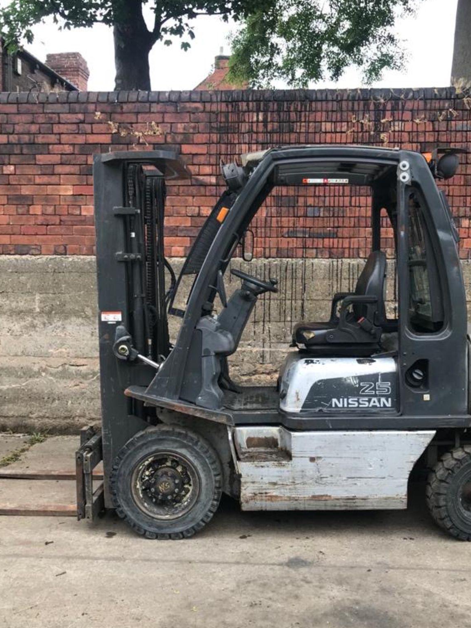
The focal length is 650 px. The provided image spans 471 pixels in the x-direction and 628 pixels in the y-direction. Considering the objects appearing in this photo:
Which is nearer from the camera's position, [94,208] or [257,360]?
[94,208]

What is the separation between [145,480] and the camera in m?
4.10

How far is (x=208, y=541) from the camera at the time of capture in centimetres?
410

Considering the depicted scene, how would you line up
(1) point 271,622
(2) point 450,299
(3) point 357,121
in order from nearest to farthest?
(1) point 271,622, (2) point 450,299, (3) point 357,121

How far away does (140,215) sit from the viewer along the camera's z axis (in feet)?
14.5

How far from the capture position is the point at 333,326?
4.37 metres

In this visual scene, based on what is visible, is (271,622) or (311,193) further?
(311,193)

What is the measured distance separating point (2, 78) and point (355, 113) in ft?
37.4

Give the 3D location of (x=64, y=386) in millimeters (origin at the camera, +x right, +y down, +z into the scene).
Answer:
(-1733, 737, 6627)

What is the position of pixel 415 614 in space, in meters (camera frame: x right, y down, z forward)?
(0.89, 1.49, 3.21)

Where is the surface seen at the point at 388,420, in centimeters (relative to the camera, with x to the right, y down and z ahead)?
(92, 64, 393)

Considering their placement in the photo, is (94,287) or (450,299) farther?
(94,287)

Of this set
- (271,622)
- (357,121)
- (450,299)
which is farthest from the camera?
(357,121)

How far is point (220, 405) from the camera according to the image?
4.15 meters

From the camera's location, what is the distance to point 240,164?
204 inches

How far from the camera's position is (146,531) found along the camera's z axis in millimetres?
4103

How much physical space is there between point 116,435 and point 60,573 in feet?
3.19

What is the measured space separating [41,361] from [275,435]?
336 cm

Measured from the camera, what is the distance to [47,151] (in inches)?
254

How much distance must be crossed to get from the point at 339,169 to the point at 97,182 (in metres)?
1.55

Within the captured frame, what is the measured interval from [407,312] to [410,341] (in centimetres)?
18

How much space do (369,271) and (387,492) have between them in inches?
57.3

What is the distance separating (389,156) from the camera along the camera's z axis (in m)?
3.93
